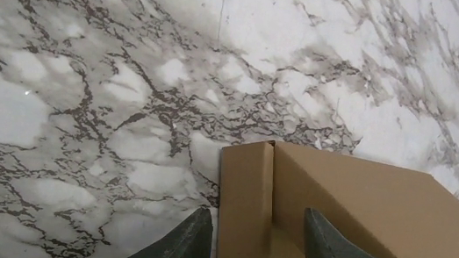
Is the box seen at column 391, row 210 at a distance of less than 0.033 meters from the tips of the gripper fingers? (yes/no)

no

